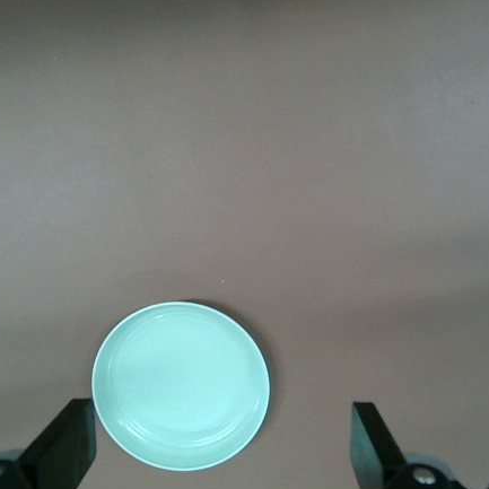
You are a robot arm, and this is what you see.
[request] need width of the blue plate
[reply] ~198 millimetres
[request] Range to the blue plate?
[reply] ~509 millimetres
